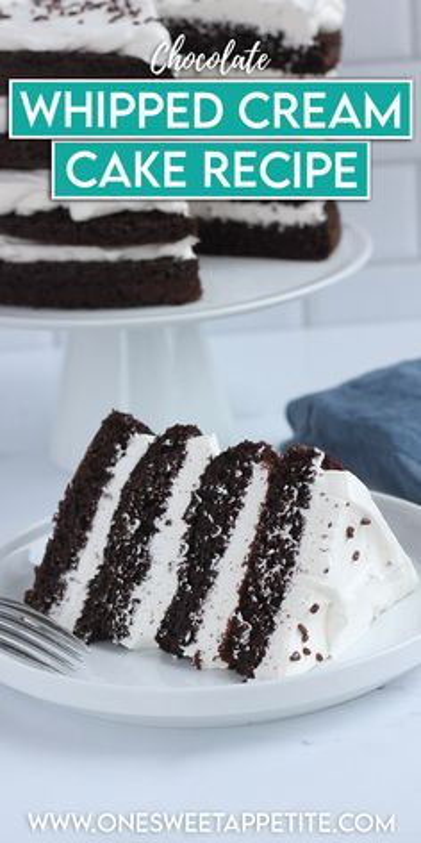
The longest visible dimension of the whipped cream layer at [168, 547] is 9.8 cm.
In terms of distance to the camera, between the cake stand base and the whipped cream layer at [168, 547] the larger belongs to the cake stand base.
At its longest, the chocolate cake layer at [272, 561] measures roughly 10.2 cm.
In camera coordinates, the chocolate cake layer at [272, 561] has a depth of 113.3 cm.
